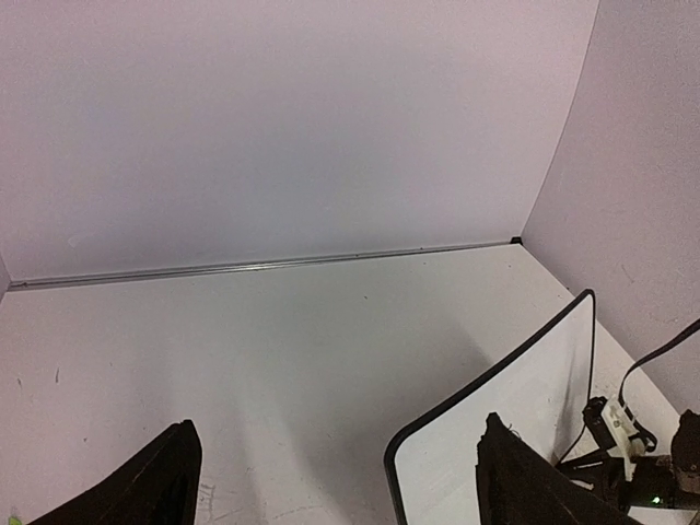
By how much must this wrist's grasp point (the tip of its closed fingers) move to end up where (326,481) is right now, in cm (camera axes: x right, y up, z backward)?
(-1.6, -19.3, -26.1)

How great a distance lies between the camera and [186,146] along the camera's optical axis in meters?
0.51

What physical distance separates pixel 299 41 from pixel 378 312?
0.43m

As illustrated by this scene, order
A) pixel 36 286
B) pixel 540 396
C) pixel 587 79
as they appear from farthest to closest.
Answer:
pixel 587 79
pixel 36 286
pixel 540 396

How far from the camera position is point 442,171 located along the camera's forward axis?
69.9 cm

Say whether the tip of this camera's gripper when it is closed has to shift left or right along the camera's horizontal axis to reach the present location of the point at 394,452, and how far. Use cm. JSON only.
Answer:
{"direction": "right", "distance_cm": 3.5}

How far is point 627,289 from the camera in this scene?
612 millimetres

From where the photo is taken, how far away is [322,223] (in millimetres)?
681

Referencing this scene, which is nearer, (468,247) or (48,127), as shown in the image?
(48,127)

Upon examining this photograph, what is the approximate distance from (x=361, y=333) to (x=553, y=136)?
636mm

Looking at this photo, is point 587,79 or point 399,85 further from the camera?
point 587,79

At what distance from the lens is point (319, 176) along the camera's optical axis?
62.2cm

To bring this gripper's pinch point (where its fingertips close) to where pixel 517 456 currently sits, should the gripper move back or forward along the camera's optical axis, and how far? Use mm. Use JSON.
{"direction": "back", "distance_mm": 22}

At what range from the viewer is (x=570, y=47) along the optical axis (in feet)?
1.99

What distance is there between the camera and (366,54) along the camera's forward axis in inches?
20.35

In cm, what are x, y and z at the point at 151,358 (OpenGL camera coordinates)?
(-25.5, -13.8, -44.7)

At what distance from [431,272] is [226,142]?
1.434 feet

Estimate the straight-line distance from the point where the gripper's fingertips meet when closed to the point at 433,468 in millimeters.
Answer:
184

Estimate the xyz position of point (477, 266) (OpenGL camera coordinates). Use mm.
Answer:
(286, -22, -743)

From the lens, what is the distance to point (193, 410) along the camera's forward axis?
1.308ft

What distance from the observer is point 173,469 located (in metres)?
0.08

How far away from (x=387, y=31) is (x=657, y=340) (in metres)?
0.75

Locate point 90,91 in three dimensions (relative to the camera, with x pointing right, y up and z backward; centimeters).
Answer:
(-35.4, 23.3, -41.0)

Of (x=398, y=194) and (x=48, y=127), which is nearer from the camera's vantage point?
(x=48, y=127)

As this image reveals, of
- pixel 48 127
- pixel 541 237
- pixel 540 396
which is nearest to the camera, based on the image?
pixel 540 396

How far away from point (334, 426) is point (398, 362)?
0.14 m

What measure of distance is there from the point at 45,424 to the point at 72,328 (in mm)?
167
